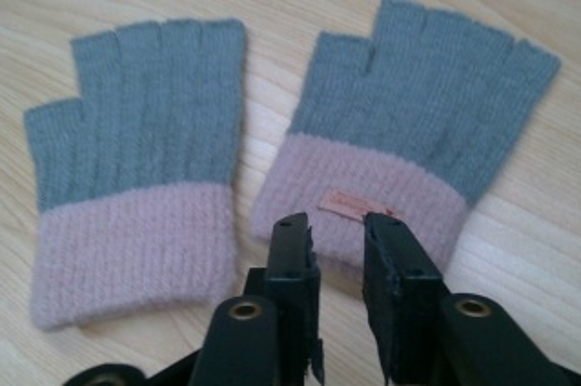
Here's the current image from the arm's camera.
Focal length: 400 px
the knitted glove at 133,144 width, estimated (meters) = 0.09
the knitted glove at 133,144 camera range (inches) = 8
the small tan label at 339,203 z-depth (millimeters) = 163
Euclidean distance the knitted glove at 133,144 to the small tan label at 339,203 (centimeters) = 11
